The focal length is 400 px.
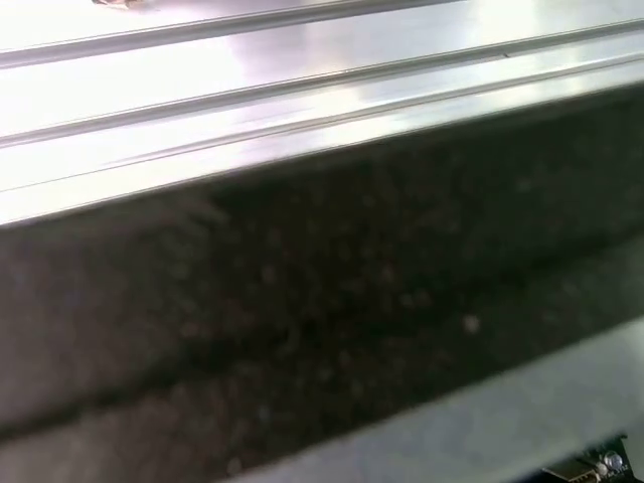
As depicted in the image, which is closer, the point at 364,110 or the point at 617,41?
the point at 364,110

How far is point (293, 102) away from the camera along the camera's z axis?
0.671ft

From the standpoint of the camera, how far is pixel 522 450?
17.0cm

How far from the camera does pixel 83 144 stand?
0.604 feet

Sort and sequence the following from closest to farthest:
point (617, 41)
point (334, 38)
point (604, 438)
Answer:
point (604, 438) → point (334, 38) → point (617, 41)

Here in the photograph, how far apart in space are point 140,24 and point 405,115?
0.141m

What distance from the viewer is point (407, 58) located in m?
0.218

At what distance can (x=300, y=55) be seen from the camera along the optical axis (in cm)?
20.7

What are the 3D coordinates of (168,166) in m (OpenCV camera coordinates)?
(-0.073, -0.038, 0.190)

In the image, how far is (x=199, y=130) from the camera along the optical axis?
19.4 cm

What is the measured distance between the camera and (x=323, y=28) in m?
0.211

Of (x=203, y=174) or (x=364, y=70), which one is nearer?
(x=203, y=174)

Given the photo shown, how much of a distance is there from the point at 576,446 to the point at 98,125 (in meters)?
0.262

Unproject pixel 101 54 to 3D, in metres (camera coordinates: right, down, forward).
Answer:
(-0.105, -0.092, 0.189)

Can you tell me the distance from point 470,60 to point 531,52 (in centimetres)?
4.1

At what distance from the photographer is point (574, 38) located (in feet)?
0.784

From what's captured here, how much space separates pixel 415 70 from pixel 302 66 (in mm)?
63

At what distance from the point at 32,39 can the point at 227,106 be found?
0.306ft

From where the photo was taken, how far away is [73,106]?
0.605 ft

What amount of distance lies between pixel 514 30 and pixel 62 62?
24.3cm

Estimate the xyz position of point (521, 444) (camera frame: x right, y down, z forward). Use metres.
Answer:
(0.087, 0.085, 0.170)

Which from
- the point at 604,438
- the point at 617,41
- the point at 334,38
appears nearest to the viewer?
the point at 604,438

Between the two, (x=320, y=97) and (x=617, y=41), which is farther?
(x=617, y=41)
